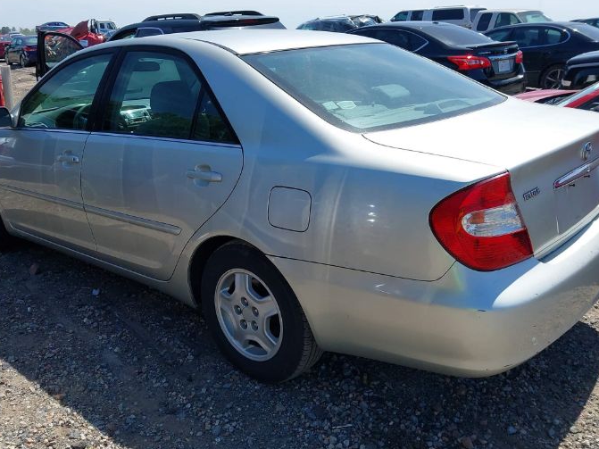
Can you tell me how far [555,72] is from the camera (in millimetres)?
11904

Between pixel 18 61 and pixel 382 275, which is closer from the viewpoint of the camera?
pixel 382 275

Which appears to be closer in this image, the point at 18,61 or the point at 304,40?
the point at 304,40

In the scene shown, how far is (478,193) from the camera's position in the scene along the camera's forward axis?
216cm

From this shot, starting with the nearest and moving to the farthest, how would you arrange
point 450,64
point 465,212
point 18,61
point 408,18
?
point 465,212
point 450,64
point 408,18
point 18,61

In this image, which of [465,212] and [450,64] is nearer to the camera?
[465,212]

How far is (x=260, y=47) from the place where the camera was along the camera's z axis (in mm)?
3114

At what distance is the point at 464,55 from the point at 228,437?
7732mm

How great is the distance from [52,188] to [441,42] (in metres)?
7.11

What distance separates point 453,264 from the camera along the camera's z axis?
2.19m

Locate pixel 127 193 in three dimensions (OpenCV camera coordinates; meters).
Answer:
(-0.92, -0.17, 3.26)

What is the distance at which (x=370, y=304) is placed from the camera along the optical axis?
238cm

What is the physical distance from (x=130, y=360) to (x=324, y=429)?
3.87 ft

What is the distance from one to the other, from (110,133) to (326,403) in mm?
1892

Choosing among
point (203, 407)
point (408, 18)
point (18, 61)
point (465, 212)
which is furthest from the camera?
point (18, 61)

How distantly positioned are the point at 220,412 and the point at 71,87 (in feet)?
7.68

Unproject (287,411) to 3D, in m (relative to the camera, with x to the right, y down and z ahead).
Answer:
(-0.05, 0.85, 2.80)

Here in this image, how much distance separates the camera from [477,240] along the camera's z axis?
2187 mm

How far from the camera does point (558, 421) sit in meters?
2.67

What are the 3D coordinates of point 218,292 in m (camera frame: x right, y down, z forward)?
(-0.40, 0.33, 3.00)

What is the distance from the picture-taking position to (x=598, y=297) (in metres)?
2.72

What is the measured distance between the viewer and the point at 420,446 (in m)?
2.56

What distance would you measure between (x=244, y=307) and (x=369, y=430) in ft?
2.59
